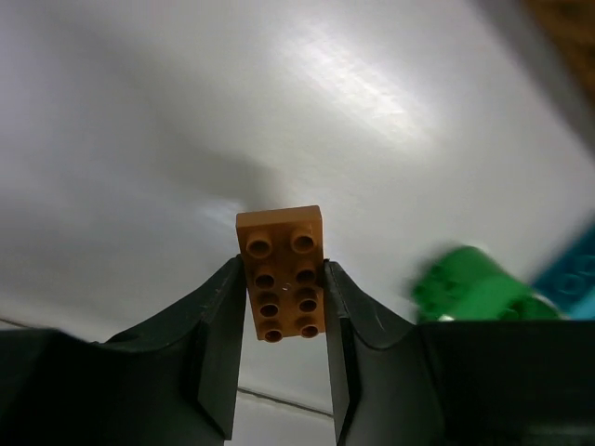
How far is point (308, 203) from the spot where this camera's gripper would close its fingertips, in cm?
4.7

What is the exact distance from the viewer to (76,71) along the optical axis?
0.462 feet

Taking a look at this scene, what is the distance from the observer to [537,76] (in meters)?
0.177

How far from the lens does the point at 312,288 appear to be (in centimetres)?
15.0

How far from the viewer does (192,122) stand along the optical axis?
0.157 m

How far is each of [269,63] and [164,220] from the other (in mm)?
88

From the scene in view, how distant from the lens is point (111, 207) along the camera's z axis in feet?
0.551

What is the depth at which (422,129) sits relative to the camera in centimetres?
17.9

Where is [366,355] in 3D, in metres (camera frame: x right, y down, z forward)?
(0.011, 0.022, 0.061)

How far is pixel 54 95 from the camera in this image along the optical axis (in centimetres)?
14.3

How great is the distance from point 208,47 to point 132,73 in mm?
32

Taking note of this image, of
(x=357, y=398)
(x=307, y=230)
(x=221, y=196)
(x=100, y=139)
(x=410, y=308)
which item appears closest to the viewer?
(x=357, y=398)

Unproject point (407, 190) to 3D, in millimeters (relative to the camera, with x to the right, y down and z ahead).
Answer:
(57, -17, 193)

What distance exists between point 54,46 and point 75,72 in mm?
10

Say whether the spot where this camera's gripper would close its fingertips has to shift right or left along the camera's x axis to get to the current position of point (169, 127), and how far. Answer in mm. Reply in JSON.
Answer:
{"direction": "left", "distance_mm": 50}

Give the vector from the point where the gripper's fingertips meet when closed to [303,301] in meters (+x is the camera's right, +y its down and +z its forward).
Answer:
(0.008, 0.015, 0.006)

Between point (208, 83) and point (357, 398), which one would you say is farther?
point (208, 83)

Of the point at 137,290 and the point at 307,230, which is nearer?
the point at 307,230

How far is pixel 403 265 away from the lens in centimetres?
21.6

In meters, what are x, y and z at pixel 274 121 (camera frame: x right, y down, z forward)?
(-0.012, -0.046, 0.164)

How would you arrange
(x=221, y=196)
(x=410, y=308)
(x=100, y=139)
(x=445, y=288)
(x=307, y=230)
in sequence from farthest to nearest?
(x=410, y=308) > (x=445, y=288) > (x=221, y=196) > (x=100, y=139) > (x=307, y=230)

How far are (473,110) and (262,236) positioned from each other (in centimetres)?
12.5

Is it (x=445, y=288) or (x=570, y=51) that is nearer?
(x=570, y=51)

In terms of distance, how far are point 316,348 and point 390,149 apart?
13.4 centimetres

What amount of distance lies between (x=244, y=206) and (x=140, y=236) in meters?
0.053

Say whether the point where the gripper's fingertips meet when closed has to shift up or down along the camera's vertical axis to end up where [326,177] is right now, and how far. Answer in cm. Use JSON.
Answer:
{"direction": "up", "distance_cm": 4.1}

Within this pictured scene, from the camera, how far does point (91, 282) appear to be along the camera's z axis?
184 millimetres
